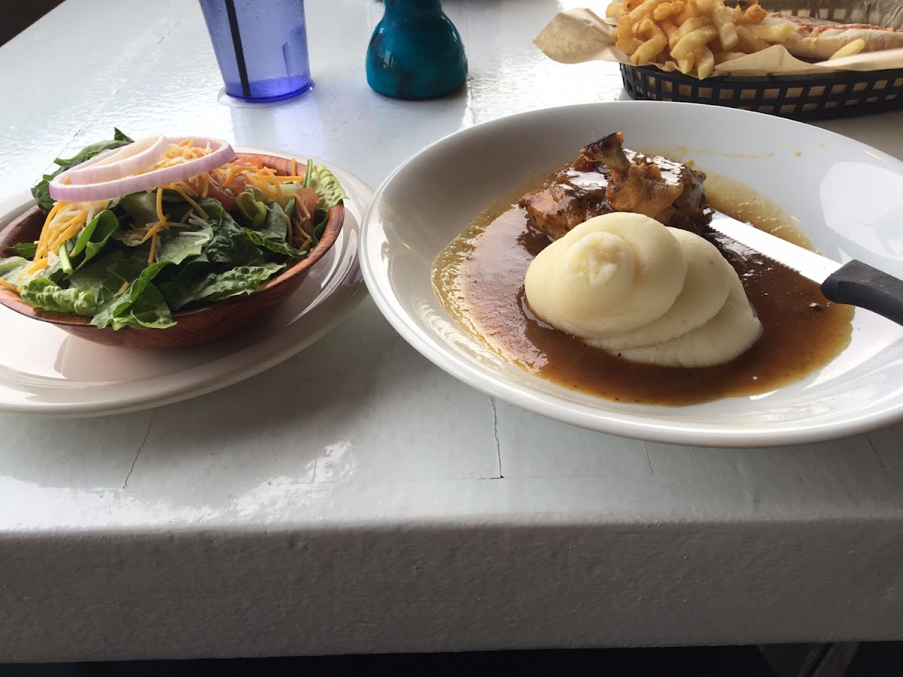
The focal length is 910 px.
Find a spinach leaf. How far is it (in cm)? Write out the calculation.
Position in the image: (217, 285)
Endpoints: (164, 297), (284, 266)
Apparent span = √((284 − 164)² + (297 − 266)²) = 124 px
Actual span ≈ 5.2 cm
Depth = focal length × actual span ÷ apparent span = 910 × 5.2 ÷ 124 = 38.2 cm
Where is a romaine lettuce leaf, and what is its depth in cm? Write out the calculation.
Position in the image: (73, 162)
Endpoints: (34, 198), (121, 132)
Apparent span = √((121 − 34)² + (198 − 132)²) = 109 px
Actual span ≈ 5.3 cm
Depth = focal length × actual span ÷ apparent span = 910 × 5.3 ÷ 109 = 44.2 cm
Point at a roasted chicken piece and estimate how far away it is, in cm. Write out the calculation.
Position in the image: (618, 189)
Endpoints: (521, 198), (703, 188)
Apparent span = √((703 − 521)² + (198 − 188)²) = 182 px
Actual span ≈ 9.3 cm
Depth = focal length × actual span ÷ apparent span = 910 × 9.3 ÷ 182 = 46.5 cm
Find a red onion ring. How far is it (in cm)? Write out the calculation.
Position in the image: (144, 179)
Endpoints: (53, 197), (233, 152)
Apparent span = √((233 − 53)² + (197 − 152)²) = 186 px
Actual span ≈ 8.1 cm
Depth = focal length × actual span ÷ apparent span = 910 × 8.1 ÷ 186 = 39.6 cm
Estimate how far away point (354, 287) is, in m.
0.422
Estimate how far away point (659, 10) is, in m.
0.590
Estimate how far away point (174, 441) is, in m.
0.377
